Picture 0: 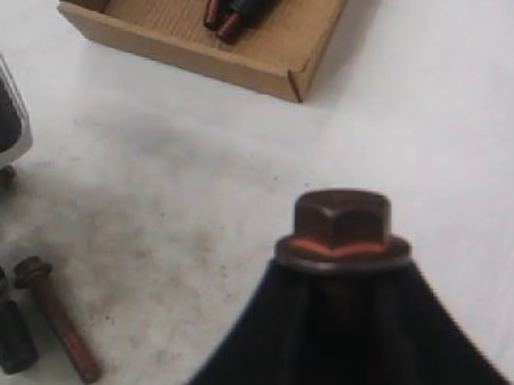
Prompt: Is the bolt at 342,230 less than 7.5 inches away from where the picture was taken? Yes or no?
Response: yes

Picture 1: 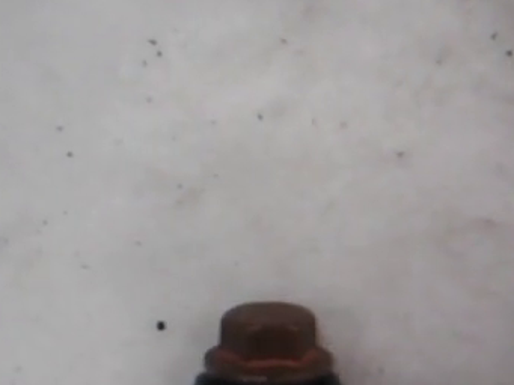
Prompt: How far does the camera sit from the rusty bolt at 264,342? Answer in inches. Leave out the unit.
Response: 4.3

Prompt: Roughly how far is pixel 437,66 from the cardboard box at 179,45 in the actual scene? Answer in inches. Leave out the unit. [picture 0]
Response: 6.0

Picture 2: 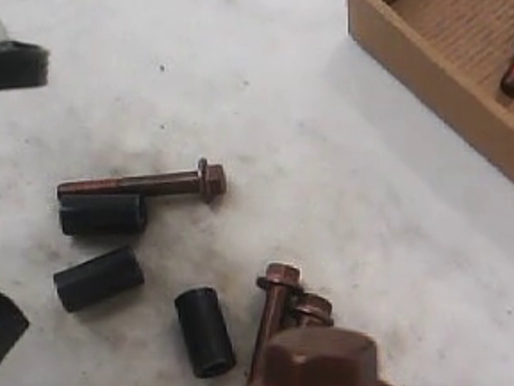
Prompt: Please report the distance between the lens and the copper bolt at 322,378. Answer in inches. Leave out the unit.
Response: 4.3

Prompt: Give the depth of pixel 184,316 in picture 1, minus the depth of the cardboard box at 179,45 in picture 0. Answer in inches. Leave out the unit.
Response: -12.3

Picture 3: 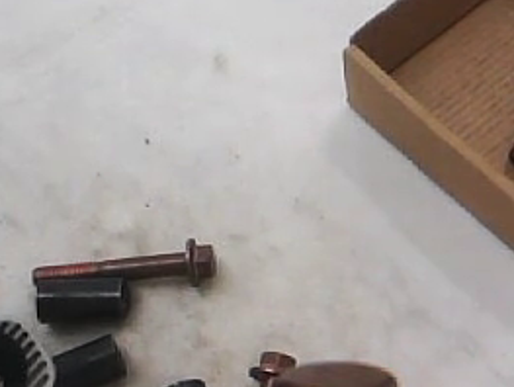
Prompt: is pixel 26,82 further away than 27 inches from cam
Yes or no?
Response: no

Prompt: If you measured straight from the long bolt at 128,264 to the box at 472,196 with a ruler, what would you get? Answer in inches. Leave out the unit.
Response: 5.8

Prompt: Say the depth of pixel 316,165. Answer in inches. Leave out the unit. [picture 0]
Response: 17.2

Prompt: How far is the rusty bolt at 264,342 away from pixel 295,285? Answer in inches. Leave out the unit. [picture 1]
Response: 0.7

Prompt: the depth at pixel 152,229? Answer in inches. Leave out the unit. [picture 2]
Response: 15.5

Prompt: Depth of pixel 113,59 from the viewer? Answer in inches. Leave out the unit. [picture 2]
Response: 17.2

